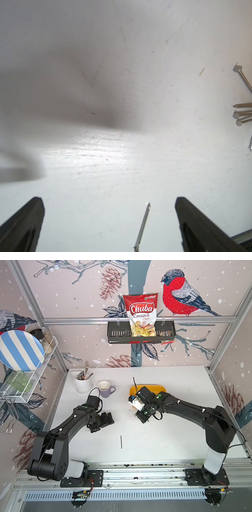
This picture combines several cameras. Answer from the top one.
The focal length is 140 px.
**In the wrist view, how should the gripper be shifted to sit in line with the lone nail near (x=143, y=226)?**
Translate 4.3 cm right and 10.7 cm down.

**9 cm forward along the gripper axis — would that still leave it short of the lone nail near (x=143, y=226)? (Y/N)**
N

